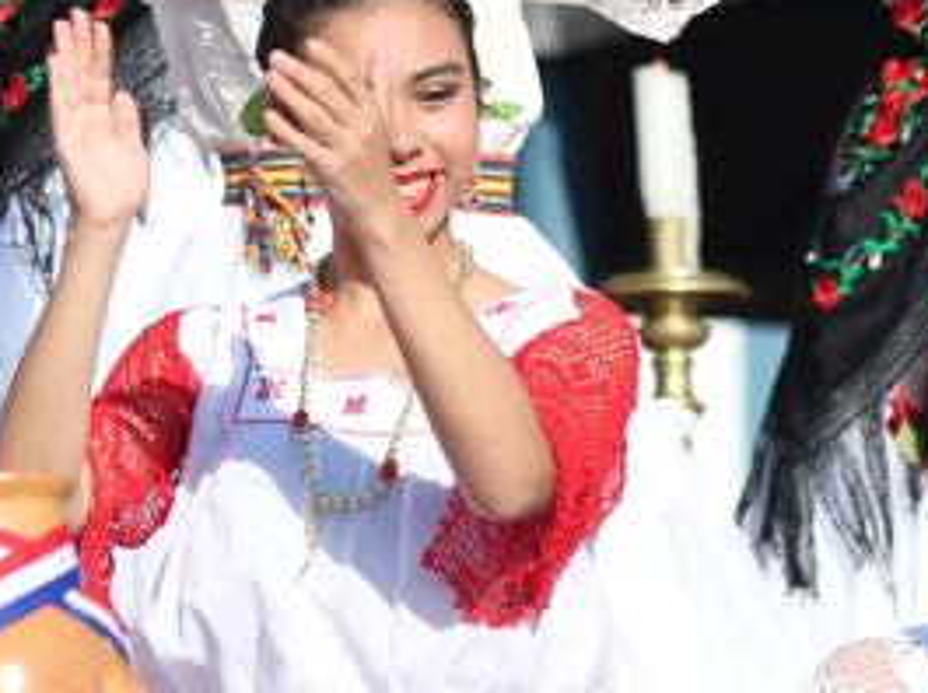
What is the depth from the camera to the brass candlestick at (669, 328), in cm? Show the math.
Edge pixels: (650, 221), (700, 414)
True size across the line of sight: about 21.6 cm
Size in the image = sqrt((700 - 650)^2 + (414 - 221)^2) = 199 px
Focal length: about 11750 px
Distance = focal length * true size / size in the image = 11750 * 21.6 / 199 = 1275.4 cm
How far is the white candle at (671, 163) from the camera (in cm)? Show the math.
Edge pixels: (663, 61), (670, 224)
True size across the line of sight: about 17.8 cm
Size in the image = sqrt((670 - 663)^2 + (224 - 61)^2) = 163 px
Distance = focal length * true size / size in the image = 11750 * 17.8 / 163 = 1283.1 cm
